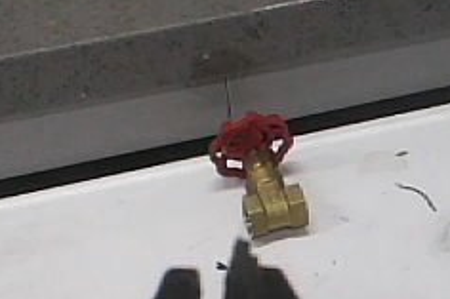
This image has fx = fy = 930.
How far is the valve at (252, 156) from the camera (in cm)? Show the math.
Physical size ~ 7.2 cm
Endpoints: (244, 116), (269, 232)
Size in the image = sqrt((269 - 244)**2 + (232 - 116)**2) = 119 px
Distance = focal length * physical size / size in the image = 930 * 7.2 / 119 = 56.3 cm
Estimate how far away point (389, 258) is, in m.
0.502
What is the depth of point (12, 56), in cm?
55.1
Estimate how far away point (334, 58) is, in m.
0.600
